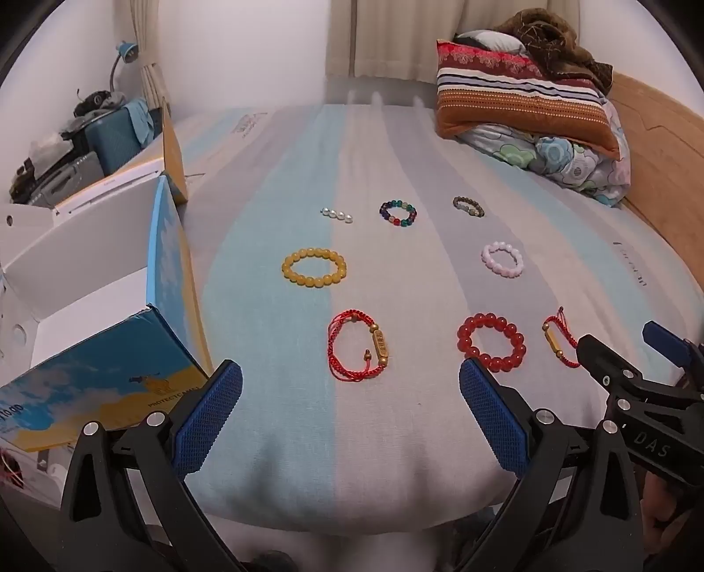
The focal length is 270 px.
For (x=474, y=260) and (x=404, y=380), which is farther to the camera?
(x=474, y=260)

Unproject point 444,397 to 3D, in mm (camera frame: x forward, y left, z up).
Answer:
(205, -79, -90)

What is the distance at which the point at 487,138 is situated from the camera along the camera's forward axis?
0.720 meters

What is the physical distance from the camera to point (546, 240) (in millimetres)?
381

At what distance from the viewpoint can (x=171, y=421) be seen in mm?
63

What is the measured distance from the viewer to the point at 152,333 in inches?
5.02

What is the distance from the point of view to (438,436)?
0.182m

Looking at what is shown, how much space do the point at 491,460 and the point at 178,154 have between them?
2.013ft

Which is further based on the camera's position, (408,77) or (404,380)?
(408,77)

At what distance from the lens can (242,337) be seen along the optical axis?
24.0 cm

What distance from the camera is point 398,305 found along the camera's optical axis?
27.3 centimetres

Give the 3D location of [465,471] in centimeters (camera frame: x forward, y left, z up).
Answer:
(16.0, -8.9, -14.0)

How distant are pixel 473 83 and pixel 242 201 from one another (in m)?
0.828

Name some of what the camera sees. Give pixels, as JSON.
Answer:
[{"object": "multicolored bracelet", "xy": [397, 214]}, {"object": "red cord bracelet", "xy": [359, 351]}, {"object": "open box", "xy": [101, 282]}, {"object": "yellow bead bracelet", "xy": [313, 267]}]

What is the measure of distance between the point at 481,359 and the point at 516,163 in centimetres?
81.3

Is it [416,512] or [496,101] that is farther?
[496,101]

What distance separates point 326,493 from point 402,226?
13.17 inches

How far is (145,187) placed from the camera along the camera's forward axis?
0.786ft
